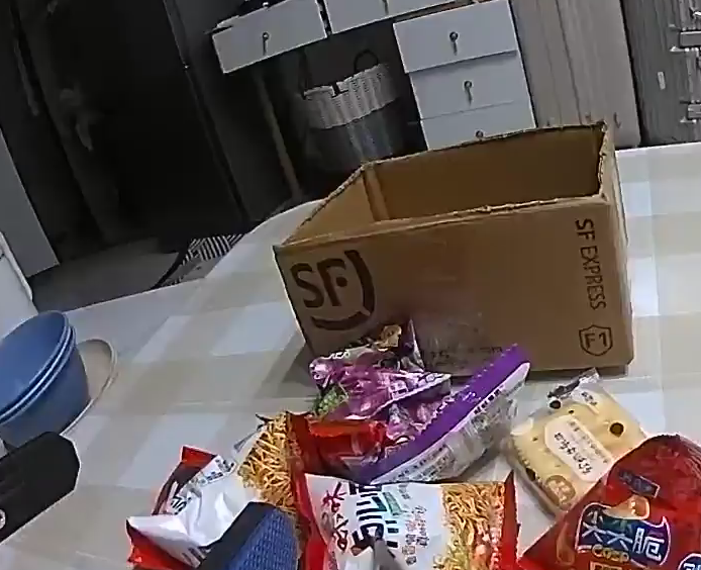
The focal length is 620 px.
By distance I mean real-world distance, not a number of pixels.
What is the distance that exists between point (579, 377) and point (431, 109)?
1.812 metres

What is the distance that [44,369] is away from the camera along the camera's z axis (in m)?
0.666

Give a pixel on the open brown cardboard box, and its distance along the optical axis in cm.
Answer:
(462,245), 34.8 cm

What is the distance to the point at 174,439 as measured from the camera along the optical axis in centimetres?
47.6

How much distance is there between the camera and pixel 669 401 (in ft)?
1.054

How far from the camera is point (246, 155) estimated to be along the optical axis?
247.9cm

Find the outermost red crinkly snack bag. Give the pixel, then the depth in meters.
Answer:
(639,565), 0.204 meters

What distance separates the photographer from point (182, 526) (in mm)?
264

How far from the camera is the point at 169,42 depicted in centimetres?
221.7

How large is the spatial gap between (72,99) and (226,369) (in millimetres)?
2623

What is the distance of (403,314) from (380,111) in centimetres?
190.7

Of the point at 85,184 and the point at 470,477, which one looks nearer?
the point at 470,477

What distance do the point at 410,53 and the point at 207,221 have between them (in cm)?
114.1

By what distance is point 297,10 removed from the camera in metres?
1.984

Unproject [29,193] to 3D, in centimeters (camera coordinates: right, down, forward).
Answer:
(-183.0, -51.8, 310.1)

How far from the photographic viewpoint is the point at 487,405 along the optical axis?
0.291 m

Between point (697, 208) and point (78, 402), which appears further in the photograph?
point (78, 402)

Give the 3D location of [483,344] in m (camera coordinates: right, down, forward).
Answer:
(0.082, 0.037, 0.376)

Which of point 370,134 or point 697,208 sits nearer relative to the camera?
point 697,208
